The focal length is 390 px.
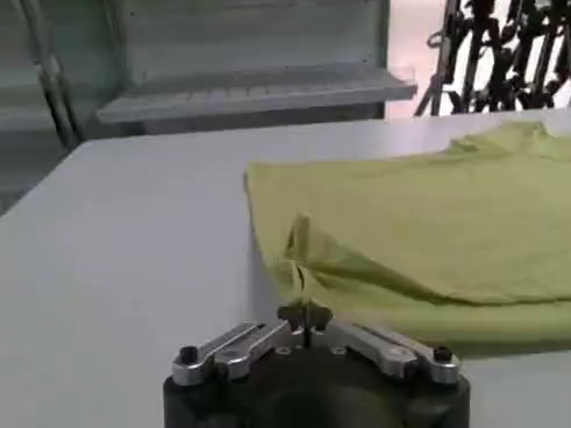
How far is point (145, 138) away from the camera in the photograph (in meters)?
0.623

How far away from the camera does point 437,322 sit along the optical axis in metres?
0.229

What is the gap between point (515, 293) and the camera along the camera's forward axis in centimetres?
25.9

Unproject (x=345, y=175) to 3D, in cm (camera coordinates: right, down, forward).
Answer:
(6.9, -4.5, 44.5)

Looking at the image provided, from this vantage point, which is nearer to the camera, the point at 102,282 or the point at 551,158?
the point at 102,282

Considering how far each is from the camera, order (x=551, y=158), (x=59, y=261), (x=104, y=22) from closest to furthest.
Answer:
(x=59, y=261), (x=551, y=158), (x=104, y=22)

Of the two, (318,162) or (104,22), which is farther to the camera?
(104,22)

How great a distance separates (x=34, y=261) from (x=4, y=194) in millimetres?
1369

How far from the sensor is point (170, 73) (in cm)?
135.0

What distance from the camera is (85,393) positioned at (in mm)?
221

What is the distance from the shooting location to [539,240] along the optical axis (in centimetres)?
31.7

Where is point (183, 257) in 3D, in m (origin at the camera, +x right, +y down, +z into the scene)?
(-0.090, 0.038, 0.337)

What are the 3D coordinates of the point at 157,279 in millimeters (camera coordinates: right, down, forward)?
(-104, 54, 311)

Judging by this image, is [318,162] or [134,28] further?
[134,28]

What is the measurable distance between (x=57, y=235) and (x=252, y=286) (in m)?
0.221

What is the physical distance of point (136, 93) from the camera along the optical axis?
1193 mm

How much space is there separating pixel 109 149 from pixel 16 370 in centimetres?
42.3

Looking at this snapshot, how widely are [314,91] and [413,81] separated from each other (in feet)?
0.950

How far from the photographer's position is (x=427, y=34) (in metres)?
1.396

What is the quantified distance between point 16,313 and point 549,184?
509 millimetres

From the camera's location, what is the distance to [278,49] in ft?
4.426

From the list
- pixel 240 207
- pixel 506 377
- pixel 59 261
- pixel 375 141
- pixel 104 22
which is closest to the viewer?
pixel 506 377

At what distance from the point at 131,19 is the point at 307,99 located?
0.676 meters
